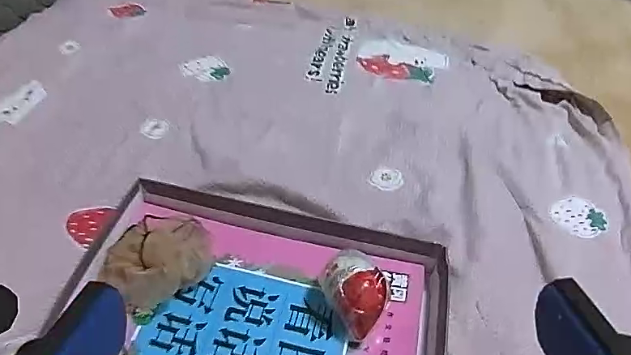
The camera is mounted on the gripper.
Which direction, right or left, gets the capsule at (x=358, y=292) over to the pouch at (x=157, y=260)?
Left
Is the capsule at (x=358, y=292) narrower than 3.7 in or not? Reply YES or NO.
YES
